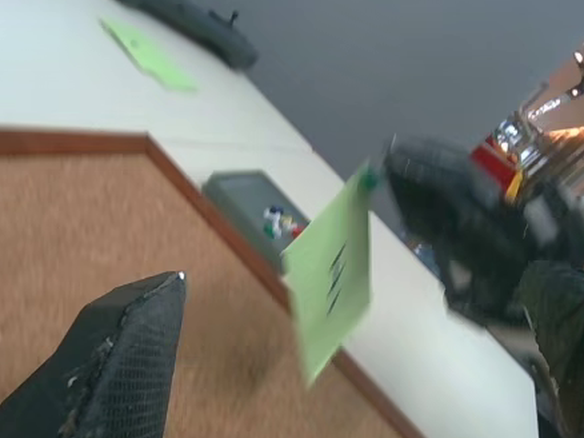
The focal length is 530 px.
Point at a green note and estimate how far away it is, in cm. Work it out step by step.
Location: (138, 46)
Edge pixels: (113, 21), (181, 89)
Size in pixels = sqrt((181 - 113)**2 + (89 - 21)**2) = 96 px
Actual size ~ 9.6 cm
Depth = focal length * actual size / size in pixels = 530 * 9.6 / 96 = 53.0 cm
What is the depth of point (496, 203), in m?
0.196
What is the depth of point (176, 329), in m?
0.098
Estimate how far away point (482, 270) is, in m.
0.200
